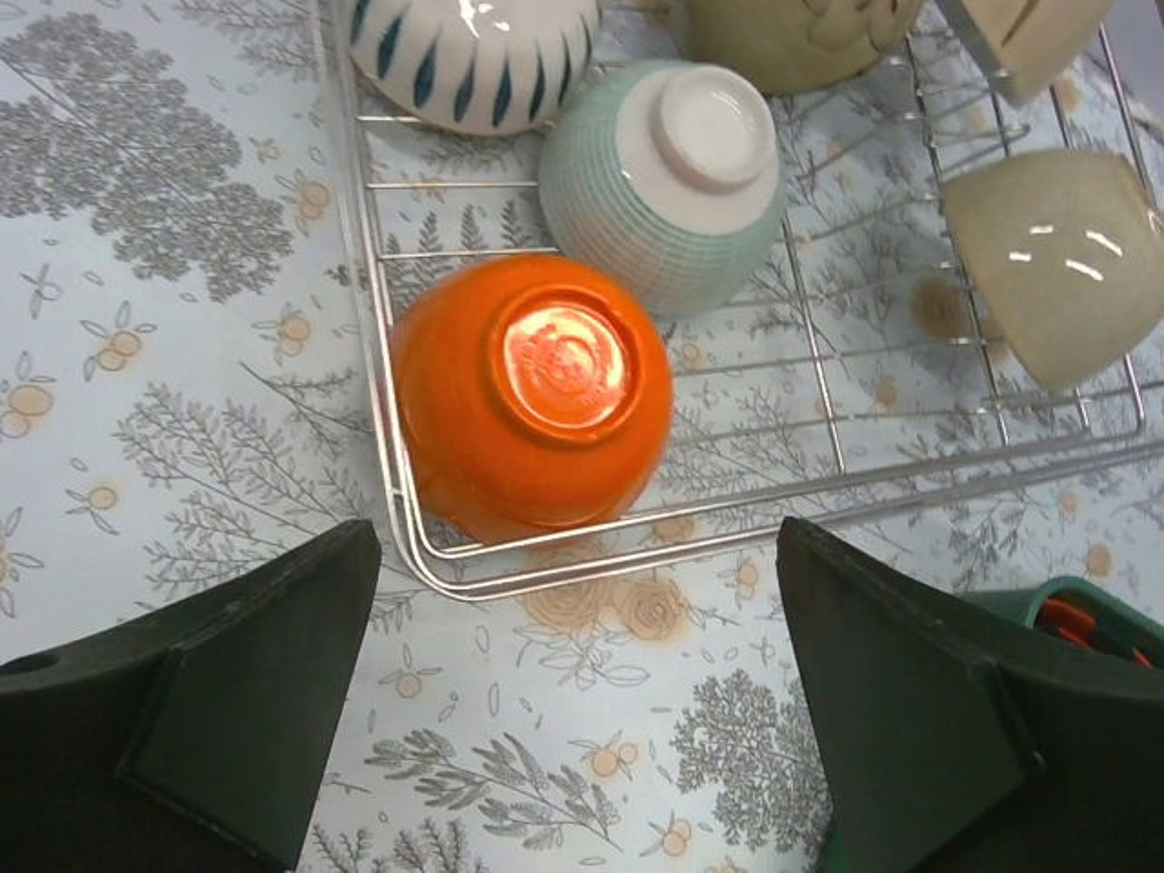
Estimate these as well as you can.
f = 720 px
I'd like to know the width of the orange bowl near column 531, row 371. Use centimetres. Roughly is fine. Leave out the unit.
9
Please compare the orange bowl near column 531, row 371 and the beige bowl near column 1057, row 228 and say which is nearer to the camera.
orange bowl
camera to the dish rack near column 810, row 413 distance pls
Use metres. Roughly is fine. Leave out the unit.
0.36
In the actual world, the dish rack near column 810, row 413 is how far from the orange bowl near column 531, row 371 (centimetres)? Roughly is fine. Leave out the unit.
19
